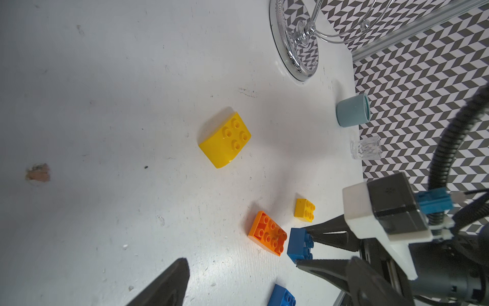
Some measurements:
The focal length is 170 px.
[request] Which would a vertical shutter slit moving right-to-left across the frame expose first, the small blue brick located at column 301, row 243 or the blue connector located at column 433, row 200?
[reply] The blue connector.
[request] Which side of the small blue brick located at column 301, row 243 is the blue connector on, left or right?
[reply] Right.
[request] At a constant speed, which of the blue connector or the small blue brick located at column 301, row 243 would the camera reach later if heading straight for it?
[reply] The small blue brick.
